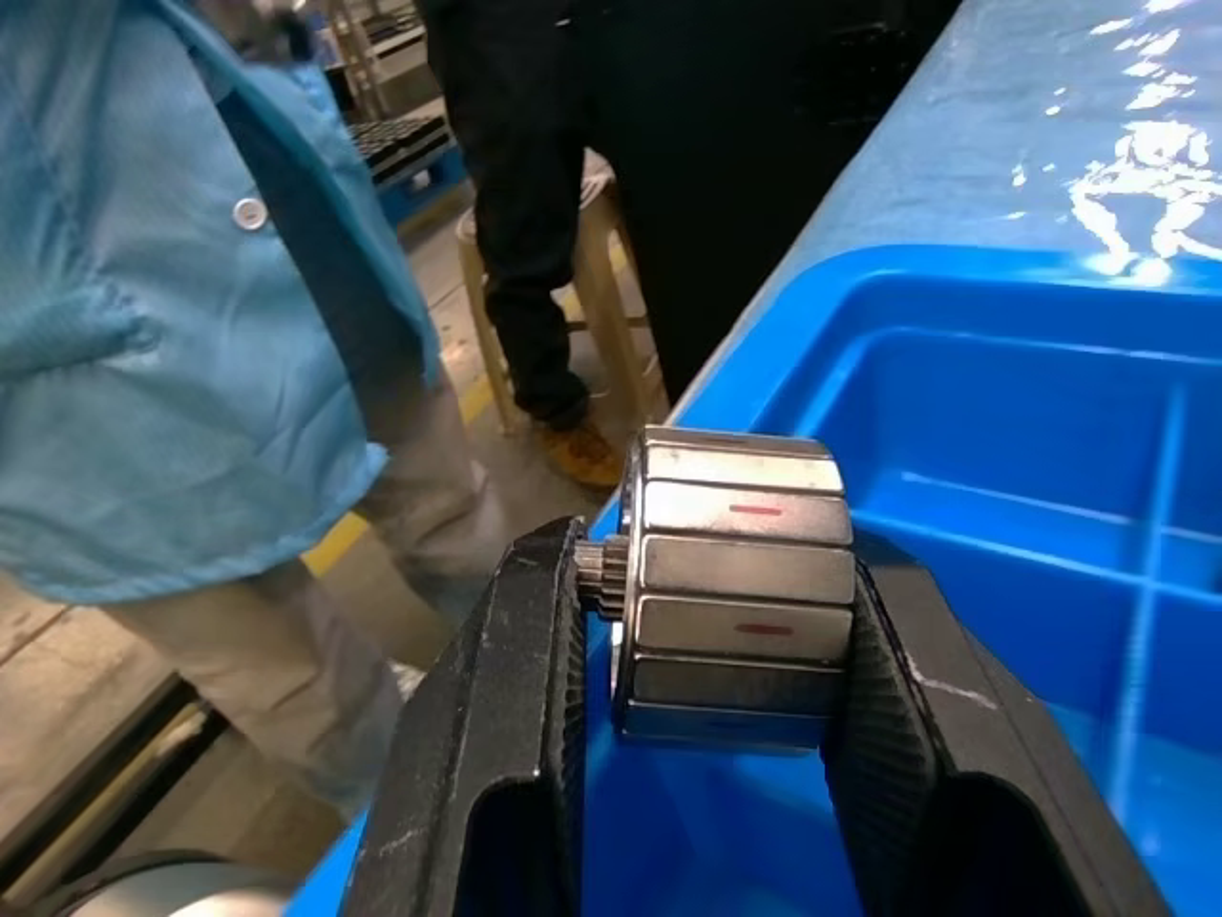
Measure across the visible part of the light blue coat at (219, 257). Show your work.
Physical span ≈ 33.6 cm
Edges: (219, 41), (219, 581)
Span in pixels = 581 − 41 = 540 px
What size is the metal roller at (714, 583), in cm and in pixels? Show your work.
Physical span ≈ 3.6 cm
Edges: (702, 742), (726, 433)
Span in pixels = √((726 − 702)² + (742 − 433)²) = 310 px
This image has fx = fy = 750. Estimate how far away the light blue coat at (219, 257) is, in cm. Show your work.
Distance = focal length × physical span ÷ span in pixels = 750 × 33.6 ÷ 540 = 46.7 cm
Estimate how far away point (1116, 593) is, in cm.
11.0
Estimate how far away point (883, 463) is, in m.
0.176
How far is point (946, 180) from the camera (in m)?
0.319
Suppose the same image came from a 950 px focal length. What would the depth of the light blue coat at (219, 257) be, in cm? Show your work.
Distance = focal length × physical span ÷ span in pixels = 950 × 33.6 ÷ 540 = 59.1 cm
